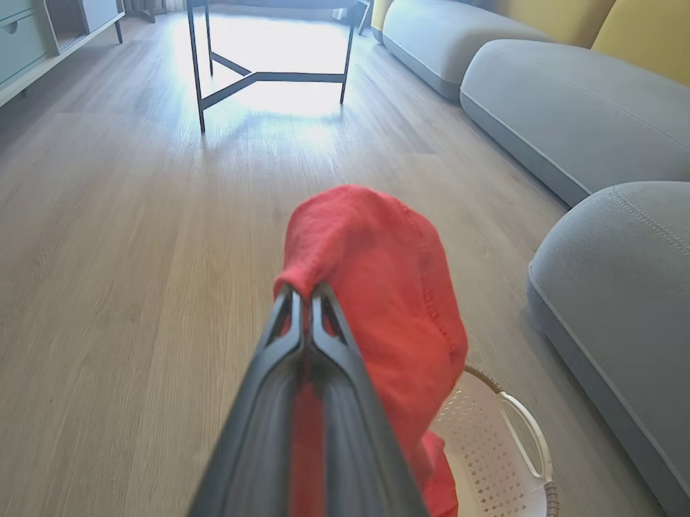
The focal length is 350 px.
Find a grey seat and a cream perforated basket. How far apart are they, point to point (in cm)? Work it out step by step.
Grey seat: pixel (653, 275), depth: about 48.1 cm
Cream perforated basket: pixel (507, 489), depth: about 44.9 cm
Difference across the image: about 35.8 cm
Depth difference = 48.1 - 44.9 = 3.2 cm
Straight-line distance = sqrt(difference across the image^2 + depth difference^2) = sqrt(35.8^2 + 3.2^2) = 35.9 cm
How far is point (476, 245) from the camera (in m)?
0.96
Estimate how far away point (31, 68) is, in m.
1.21
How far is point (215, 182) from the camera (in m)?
1.09
